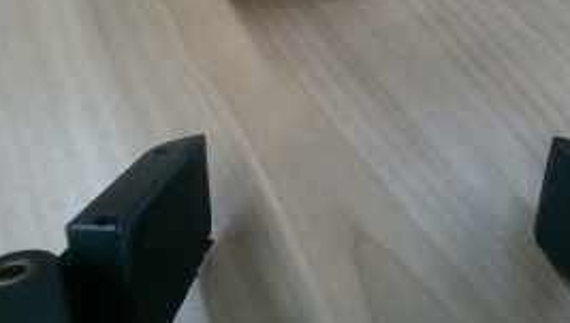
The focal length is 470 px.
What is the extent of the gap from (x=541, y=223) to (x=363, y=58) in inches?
2.43

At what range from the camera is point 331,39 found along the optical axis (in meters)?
0.131

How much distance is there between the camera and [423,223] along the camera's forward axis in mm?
104

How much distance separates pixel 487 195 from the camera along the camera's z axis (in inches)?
4.11

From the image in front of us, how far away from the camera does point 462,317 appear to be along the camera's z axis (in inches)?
3.71

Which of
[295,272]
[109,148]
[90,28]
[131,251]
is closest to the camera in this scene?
[131,251]

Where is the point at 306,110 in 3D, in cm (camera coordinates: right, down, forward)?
(0.6, -1.4, 12.2)

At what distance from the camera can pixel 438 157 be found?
0.363 feet

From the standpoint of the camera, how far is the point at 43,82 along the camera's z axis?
0.455 ft

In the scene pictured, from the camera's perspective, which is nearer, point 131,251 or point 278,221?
point 131,251

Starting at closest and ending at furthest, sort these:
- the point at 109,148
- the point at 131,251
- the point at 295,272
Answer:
the point at 131,251, the point at 295,272, the point at 109,148

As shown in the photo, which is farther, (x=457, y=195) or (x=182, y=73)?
(x=182, y=73)

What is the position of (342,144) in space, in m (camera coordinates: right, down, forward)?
(0.015, -0.004, 0.116)

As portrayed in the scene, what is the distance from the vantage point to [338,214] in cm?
10.8

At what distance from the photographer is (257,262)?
106 mm

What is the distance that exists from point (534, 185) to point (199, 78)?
91mm

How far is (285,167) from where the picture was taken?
4.54 inches

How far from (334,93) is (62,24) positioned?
0.291 feet

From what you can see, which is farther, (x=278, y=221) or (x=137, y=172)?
(x=278, y=221)

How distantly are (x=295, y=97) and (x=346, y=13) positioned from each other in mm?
32

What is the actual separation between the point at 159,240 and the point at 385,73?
77 mm

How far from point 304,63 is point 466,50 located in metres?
0.045

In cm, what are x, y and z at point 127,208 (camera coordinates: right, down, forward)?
(-2.2, 0.6, 6.7)
